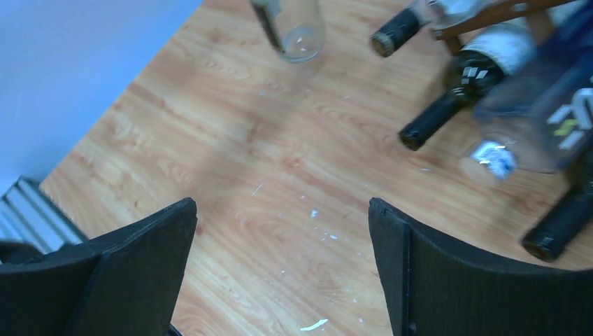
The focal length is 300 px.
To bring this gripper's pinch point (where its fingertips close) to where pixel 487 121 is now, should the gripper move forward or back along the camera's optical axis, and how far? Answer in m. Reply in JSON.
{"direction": "forward", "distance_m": 0.093}

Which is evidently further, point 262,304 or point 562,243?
point 262,304

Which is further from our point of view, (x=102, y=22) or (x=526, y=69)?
(x=102, y=22)

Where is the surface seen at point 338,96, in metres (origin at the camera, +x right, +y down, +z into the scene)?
(0.072, -0.111, 0.479)

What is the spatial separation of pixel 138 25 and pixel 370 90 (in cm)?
50.7

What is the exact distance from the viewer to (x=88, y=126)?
63.6cm

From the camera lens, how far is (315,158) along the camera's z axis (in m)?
0.45

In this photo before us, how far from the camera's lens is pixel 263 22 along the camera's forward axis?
14.19 inches

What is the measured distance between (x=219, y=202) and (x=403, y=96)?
318 mm

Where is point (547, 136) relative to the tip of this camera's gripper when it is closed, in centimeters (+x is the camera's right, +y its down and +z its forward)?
(19.4, -4.1, 7.2)

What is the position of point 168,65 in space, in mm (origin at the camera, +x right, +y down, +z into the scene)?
(-257, -206, 612)

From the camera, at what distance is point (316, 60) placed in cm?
52.0

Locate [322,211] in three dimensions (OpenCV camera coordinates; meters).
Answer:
(0.038, 0.062, 0.409)

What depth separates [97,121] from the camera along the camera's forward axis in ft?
1.95

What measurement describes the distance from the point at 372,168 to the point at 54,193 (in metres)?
0.56

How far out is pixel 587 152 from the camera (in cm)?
27.3

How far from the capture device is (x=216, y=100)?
1.770 ft

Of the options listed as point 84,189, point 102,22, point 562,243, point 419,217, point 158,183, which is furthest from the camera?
point 102,22

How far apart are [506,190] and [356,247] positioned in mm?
195

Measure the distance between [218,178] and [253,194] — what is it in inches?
2.66

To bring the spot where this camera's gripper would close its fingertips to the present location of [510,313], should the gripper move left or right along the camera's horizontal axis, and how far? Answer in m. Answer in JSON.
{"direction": "right", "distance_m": 0.046}

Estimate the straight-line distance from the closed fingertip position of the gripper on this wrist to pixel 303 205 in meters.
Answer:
0.27

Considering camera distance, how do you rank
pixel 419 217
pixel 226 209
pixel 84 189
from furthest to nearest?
pixel 84 189
pixel 226 209
pixel 419 217

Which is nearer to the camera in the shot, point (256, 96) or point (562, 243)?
point (562, 243)

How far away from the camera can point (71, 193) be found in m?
0.53

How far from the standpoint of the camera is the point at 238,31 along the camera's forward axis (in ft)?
1.97

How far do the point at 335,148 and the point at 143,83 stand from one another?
16.79 inches
